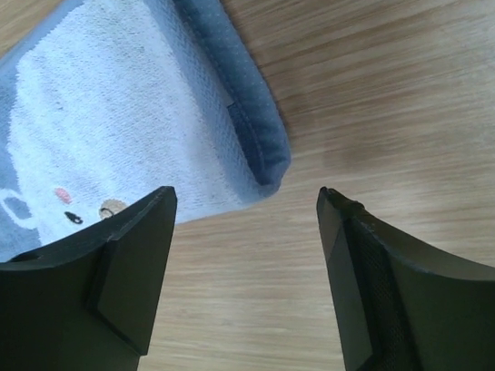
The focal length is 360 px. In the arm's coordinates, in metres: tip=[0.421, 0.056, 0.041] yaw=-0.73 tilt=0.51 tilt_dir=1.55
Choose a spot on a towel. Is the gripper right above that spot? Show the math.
Towel: at (134, 93)
Spot straight below the gripper: (245, 195)
Offset right in the image ≈ -0.062 m
Offset up in the image ≈ 0.032 m
Image right, in the arm's axes = (cos(yaw), sin(yaw)) = (cos(-0.73), sin(-0.73)) = (0.745, -0.667)
Image up, in the arm's axes = (-sin(yaw), cos(yaw)) = (0.667, 0.745)
Move = offset right × image right + offset up × image up = -0.062 × (0.745, -0.667) + 0.032 × (0.667, 0.745) = (-0.025, 0.065) m
New position = tip + move = (0.421, 0.056) + (-0.025, 0.065) = (0.396, 0.121) m
Length of the move = √((-0.025)² + 0.065²) = 0.070 m
Lined up (within 0.02 m)? 0.070 ≥ 0.02, so no
